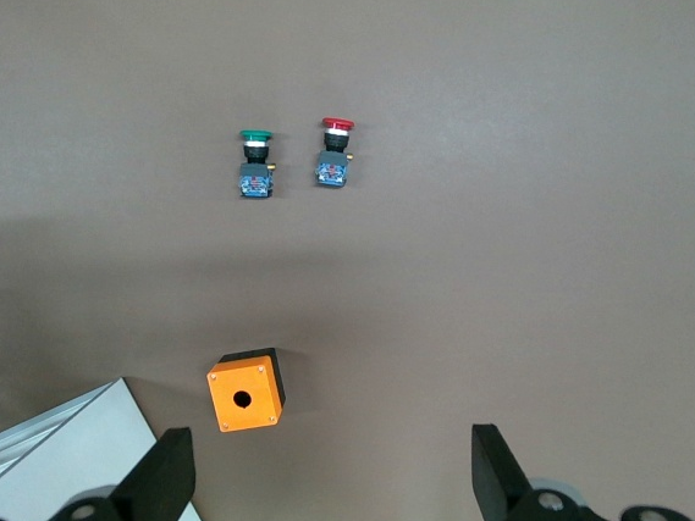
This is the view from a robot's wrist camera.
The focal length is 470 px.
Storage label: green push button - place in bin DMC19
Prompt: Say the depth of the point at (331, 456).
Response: 65.3 centimeters

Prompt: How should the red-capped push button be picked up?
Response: Grip it gently by the sides of its body and avoid pressing the cap.

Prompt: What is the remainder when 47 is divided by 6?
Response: The remainder is 5.

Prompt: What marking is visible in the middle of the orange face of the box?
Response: A round, dark hole.

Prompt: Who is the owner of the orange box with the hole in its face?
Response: The photo cannot show that.

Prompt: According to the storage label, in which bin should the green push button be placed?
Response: The green push button should be placed in bin DMC19.

